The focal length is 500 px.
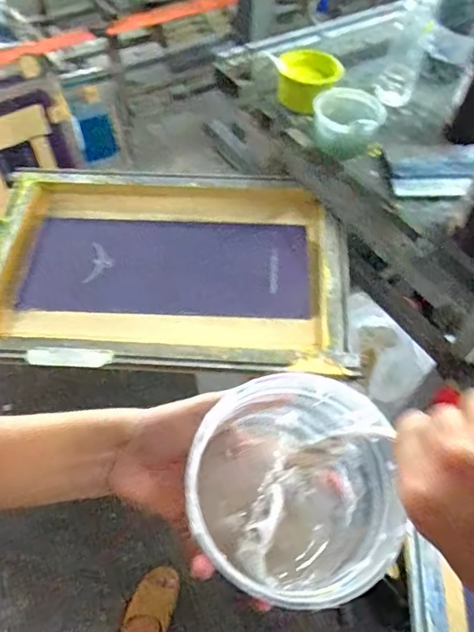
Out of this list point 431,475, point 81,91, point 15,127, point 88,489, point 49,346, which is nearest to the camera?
point 431,475

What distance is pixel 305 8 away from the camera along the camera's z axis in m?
2.038

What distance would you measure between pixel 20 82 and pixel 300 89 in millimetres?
1085

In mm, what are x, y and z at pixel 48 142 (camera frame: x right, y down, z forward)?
(-642, -590, 1714)

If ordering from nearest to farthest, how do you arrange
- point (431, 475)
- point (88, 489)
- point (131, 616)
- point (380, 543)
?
point (431, 475)
point (380, 543)
point (88, 489)
point (131, 616)

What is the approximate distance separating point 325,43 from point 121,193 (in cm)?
58.8

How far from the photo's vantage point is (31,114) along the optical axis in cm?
164.0

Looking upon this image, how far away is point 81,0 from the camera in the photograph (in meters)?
2.381

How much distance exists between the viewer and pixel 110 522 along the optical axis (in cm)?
136.5

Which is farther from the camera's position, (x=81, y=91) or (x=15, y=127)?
(x=81, y=91)

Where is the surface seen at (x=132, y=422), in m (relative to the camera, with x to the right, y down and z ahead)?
(-0.073, 0.075, 0.353)

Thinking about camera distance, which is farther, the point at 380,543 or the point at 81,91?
the point at 81,91

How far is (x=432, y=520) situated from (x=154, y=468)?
20.7 cm

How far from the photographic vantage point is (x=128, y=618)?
1172 mm

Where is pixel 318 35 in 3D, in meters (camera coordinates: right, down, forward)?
(0.184, -0.633, 1.137)

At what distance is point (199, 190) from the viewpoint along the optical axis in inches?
39.39

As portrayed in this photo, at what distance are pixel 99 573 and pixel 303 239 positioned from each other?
1.007 meters

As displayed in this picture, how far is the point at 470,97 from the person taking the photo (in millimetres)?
861

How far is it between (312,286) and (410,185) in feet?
0.757

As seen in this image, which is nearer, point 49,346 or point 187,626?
point 49,346

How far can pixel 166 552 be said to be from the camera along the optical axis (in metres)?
1.313

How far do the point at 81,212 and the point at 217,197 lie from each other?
0.270m

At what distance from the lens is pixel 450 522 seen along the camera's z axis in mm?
188
